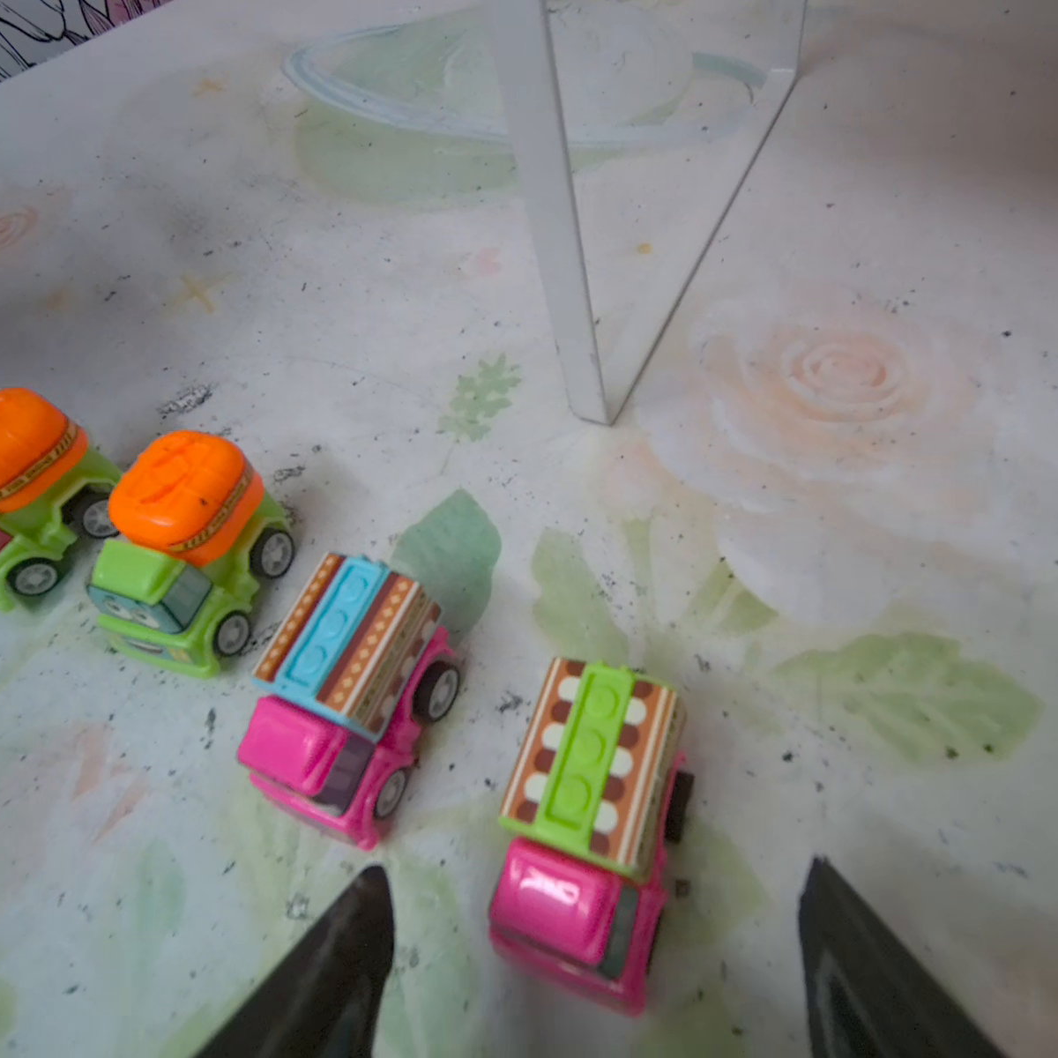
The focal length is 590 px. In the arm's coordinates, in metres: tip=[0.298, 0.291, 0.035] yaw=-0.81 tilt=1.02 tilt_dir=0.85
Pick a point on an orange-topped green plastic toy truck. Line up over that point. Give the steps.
Orange-topped green plastic toy truck: pixel (20, 487)
Going straight down, the gripper lands at: (589, 898)
Offset right in the picture ≈ -0.151 m
Offset up in the picture ≈ 0.091 m
Picture right, in the arm's axes = (cos(yaw), sin(yaw)) = (cos(-0.81), sin(-0.81)) = (0.689, -0.724)
Picture up, in the arm's axes = (-sin(yaw), cos(yaw)) = (0.724, 0.689)
Move = offset right × picture right + offset up × picture up = -0.151 × (0.689, -0.724) + 0.091 × (0.724, 0.689) = (-0.038, 0.172) m
Target = tip + move = (0.298, 0.291) + (-0.038, 0.172) = (0.260, 0.463) m
Length of the move = √((-0.038)² + 0.172²) = 0.176 m
Lined up before the move (within 0.02 m)? 0.176 ≥ 0.02, so no
